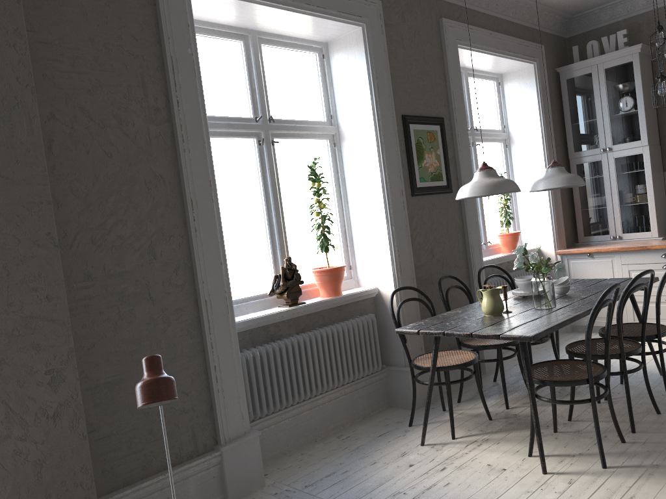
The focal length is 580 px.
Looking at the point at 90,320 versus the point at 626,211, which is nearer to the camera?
the point at 90,320

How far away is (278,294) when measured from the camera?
12.4ft

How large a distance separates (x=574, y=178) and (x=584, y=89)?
2.56 metres

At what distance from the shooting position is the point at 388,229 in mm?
4144

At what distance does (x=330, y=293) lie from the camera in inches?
157

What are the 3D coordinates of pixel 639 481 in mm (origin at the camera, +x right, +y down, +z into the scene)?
(1342, 1110, 2749)

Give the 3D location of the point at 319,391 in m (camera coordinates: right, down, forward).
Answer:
(-0.25, 0.93, 3.76)

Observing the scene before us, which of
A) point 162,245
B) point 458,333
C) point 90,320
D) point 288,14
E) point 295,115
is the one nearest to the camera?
point 90,320

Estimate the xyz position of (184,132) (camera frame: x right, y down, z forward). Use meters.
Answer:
(-0.91, -0.62, 3.02)

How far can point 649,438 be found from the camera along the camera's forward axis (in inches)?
126

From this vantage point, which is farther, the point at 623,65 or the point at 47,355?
the point at 623,65

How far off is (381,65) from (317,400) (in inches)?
94.1

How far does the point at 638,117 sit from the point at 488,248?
194cm

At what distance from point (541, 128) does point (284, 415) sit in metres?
3.96

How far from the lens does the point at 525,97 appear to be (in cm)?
594

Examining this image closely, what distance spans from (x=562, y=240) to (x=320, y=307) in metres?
3.23

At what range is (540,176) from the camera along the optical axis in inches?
234

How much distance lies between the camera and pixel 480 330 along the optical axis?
3133 mm

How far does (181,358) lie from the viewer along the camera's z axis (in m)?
2.97

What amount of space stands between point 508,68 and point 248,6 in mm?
3293

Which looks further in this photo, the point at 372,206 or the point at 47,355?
the point at 372,206

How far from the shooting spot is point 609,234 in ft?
19.6

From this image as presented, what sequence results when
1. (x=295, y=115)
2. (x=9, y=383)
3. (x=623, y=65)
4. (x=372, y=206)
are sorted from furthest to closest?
(x=295, y=115) → (x=623, y=65) → (x=372, y=206) → (x=9, y=383)
